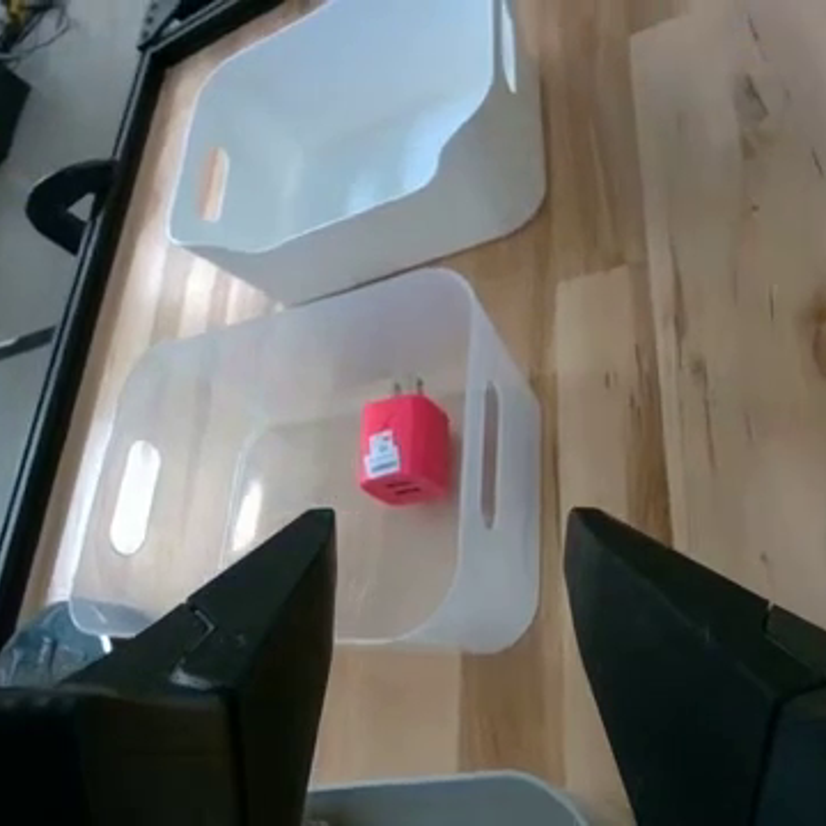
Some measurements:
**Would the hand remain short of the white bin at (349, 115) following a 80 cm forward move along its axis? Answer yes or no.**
no

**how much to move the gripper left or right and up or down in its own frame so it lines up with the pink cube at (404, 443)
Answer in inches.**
0.3 in left, 2.5 in down

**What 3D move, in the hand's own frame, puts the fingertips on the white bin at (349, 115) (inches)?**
1.7 in left, 3.0 in up, 16.3 in forward

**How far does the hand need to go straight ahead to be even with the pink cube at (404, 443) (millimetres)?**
roughly 201 mm

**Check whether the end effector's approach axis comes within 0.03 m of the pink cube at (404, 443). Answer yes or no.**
no

